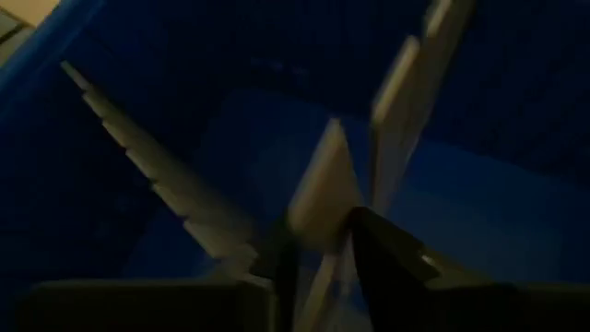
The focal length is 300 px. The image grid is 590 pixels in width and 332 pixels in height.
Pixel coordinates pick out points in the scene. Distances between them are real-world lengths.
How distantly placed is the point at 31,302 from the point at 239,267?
33 millimetres

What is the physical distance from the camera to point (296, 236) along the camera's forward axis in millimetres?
76

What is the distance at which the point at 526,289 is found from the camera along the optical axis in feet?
0.117

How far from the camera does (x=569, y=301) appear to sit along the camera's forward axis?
0.034 metres

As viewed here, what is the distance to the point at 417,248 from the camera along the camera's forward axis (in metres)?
0.071

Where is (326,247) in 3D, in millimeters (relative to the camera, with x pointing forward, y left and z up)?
(95, -9, -26)

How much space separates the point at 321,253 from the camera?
0.303ft

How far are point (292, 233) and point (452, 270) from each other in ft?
0.120

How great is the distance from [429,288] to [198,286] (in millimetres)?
43

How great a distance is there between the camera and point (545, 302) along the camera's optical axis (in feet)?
0.112

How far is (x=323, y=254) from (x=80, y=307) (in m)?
0.069

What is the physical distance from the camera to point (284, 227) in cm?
8.0

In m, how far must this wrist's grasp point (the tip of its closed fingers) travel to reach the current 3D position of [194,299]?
0.079

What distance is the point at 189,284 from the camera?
3.4cm

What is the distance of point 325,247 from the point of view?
3.70 inches

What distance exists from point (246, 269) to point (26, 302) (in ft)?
0.114

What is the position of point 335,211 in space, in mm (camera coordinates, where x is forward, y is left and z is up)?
(91, -11, -14)

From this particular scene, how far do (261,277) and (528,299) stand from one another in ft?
0.138

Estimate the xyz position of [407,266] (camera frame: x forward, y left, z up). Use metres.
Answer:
(0.064, -0.024, -0.022)
